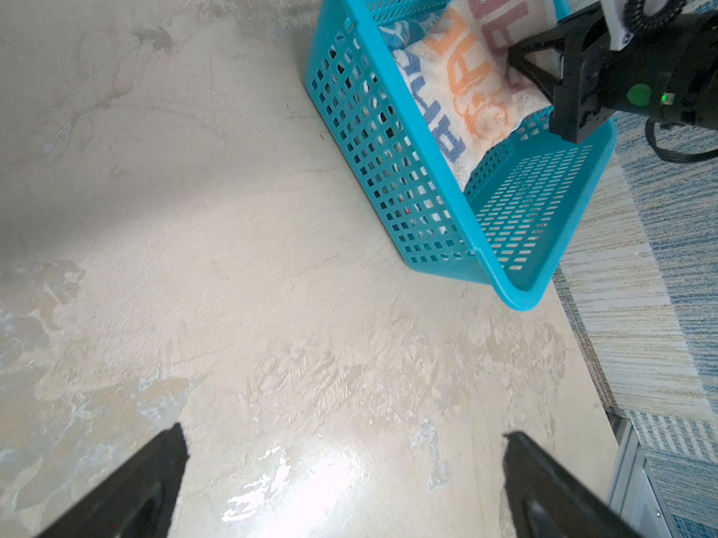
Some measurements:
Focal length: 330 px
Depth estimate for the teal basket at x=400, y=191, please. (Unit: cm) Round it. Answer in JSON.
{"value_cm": 25}
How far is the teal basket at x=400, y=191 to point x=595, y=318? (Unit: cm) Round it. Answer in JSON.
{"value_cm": 45}
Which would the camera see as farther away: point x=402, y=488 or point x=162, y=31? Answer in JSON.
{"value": "point x=402, y=488"}
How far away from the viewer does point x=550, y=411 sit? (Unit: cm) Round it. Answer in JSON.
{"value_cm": 43}
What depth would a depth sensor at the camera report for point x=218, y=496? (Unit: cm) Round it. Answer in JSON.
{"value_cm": 20}
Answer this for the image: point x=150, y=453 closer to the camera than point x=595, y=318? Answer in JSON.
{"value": true}
